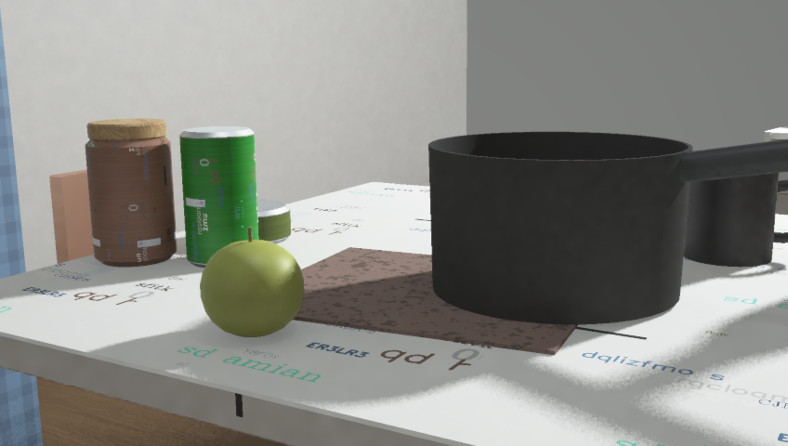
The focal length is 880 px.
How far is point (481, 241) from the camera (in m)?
0.621
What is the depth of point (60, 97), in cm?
370.7
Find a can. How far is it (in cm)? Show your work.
Pixel: (217, 189)
Opposite edges: (183, 198), (255, 194)
Apparent span = √((255 − 183)² + (198 − 194)²) = 72 px
Physical span ≈ 6.4 cm
Distance = focal length × physical span ÷ apparent span = 880 × 6.4 ÷ 72 = 78.2 cm
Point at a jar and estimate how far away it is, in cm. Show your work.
Pixel: (131, 191)
Opposite edges: (126, 119), (135, 265)
Apparent span = √((135 − 126)² + (265 − 119)²) = 146 px
Physical span ≈ 13.1 cm
Distance = focal length × physical span ÷ apparent span = 880 × 13.1 ÷ 146 = 79.0 cm
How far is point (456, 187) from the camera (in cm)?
63.0
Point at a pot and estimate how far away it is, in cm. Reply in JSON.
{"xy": [570, 220], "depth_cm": 59.2}
